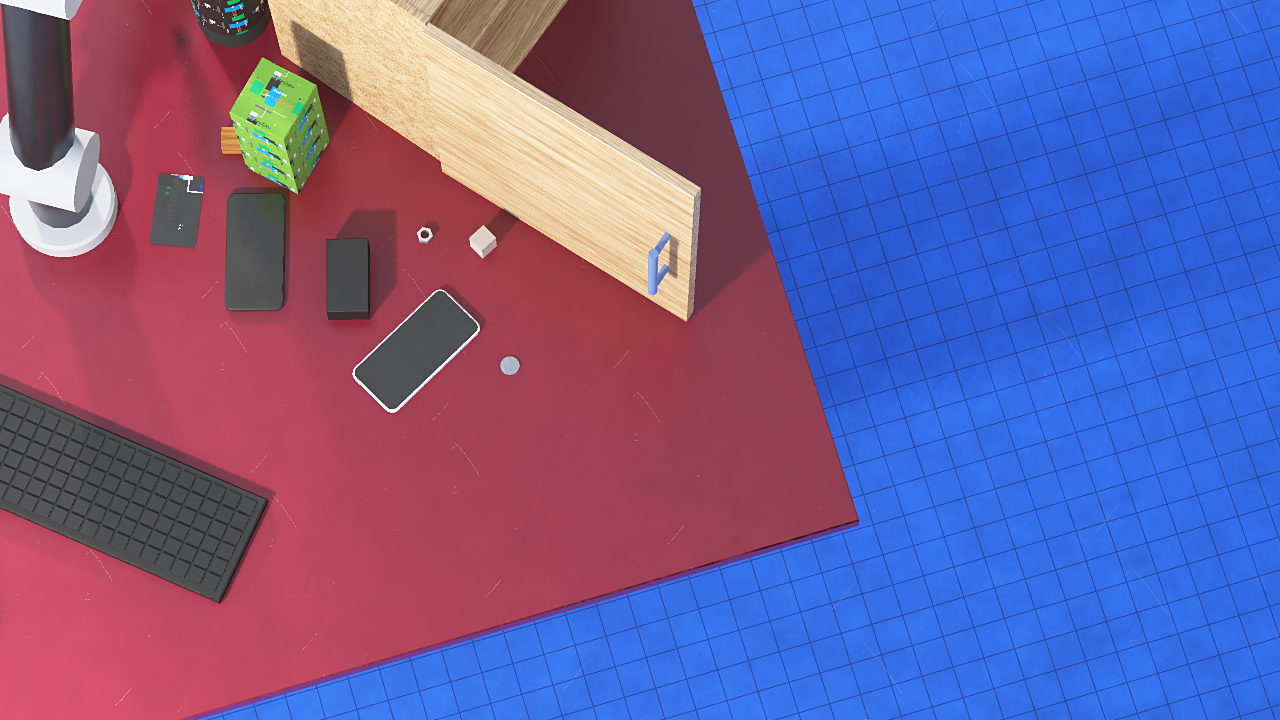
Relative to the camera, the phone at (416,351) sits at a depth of 4.33 m.
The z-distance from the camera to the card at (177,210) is 4.38 m.
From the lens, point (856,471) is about 5.14 m away.
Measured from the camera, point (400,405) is 4.32 m away.
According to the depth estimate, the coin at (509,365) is 4.34 m from the camera.
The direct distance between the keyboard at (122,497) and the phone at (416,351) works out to 0.37 m.
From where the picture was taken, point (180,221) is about 4.38 m away.
